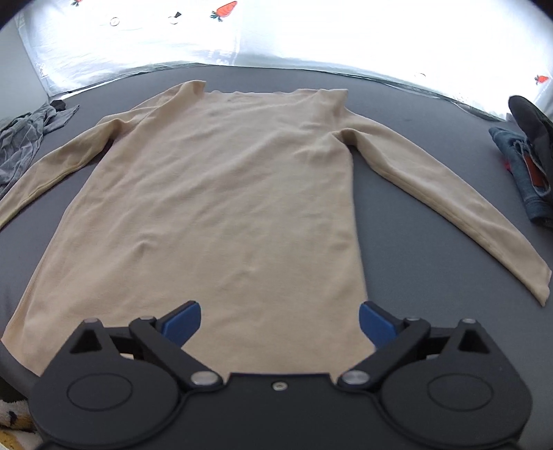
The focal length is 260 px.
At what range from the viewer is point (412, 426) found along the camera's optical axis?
0.121 ft

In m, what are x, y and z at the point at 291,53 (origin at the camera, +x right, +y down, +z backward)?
(0.022, -0.427, -0.473)

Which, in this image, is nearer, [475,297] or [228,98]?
[475,297]

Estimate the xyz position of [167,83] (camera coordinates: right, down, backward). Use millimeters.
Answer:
(-261, -358, -463)

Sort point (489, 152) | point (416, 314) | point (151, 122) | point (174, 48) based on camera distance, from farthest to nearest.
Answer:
point (174, 48), point (489, 152), point (151, 122), point (416, 314)

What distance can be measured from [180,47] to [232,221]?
1.787 ft

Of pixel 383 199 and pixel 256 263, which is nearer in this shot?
pixel 256 263

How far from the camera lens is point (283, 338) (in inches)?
7.58

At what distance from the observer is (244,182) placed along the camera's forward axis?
0.281 m

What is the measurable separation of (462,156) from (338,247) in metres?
0.331

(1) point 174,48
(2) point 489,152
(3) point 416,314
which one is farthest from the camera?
(1) point 174,48

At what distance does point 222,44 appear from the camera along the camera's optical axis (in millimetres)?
461

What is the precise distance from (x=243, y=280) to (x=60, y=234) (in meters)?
0.238

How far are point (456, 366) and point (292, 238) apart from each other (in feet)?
0.654

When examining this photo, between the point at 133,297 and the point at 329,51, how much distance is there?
0.586 metres

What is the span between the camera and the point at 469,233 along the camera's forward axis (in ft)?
0.852

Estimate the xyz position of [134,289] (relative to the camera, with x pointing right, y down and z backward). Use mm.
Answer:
(-135, 44, -206)

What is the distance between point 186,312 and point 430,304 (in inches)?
8.49

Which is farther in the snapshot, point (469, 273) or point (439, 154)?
point (439, 154)

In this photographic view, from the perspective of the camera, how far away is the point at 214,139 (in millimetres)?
326

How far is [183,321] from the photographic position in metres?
0.110

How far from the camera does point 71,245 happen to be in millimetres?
220

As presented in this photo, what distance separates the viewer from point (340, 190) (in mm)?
278
